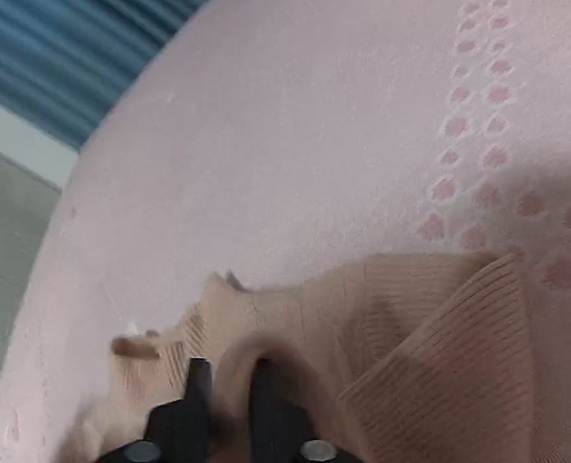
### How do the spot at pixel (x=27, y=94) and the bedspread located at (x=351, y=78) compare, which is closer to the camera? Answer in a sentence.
Measured from the camera, the closer of the spot at pixel (x=27, y=94) and the bedspread located at (x=351, y=78) is the bedspread located at (x=351, y=78).

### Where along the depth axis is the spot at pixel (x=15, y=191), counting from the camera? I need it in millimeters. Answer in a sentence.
The depth of the spot at pixel (x=15, y=191) is 2003 mm.

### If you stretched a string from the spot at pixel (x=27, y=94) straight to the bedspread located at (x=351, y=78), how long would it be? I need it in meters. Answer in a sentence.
The direct distance between the spot at pixel (x=27, y=94) and the bedspread located at (x=351, y=78) works out to 2.070 m.

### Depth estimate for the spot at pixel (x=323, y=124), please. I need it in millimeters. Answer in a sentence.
Along the camera's viewing axis, the spot at pixel (x=323, y=124) is 317 mm out.

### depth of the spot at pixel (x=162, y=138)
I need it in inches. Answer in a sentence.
Seen from the camera, the spot at pixel (x=162, y=138) lies at a depth of 24.9 in.

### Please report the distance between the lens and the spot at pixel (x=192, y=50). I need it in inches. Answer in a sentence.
The z-distance from the camera to the spot at pixel (x=192, y=50) is 33.4 in.

